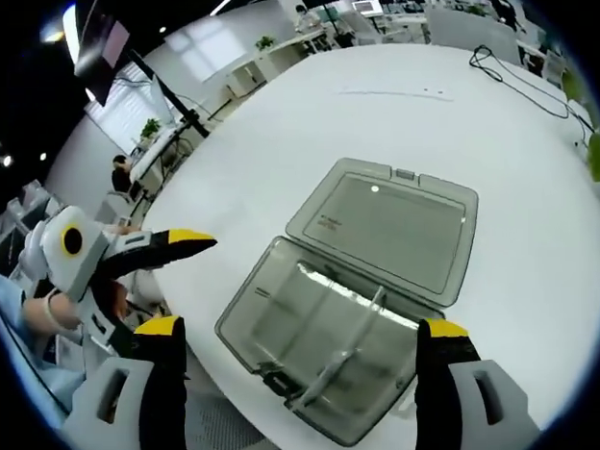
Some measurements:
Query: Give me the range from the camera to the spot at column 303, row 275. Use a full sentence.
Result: The distance from the camera to the spot at column 303, row 275 is 21.1 centimeters.
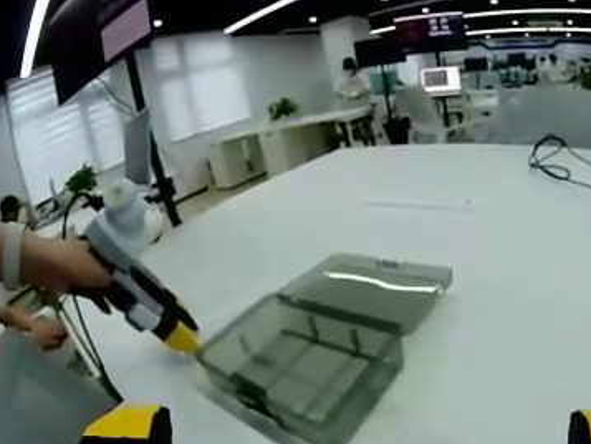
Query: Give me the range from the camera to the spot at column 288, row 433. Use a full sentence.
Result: The distance from the camera to the spot at column 288, row 433 is 25.2 centimeters.
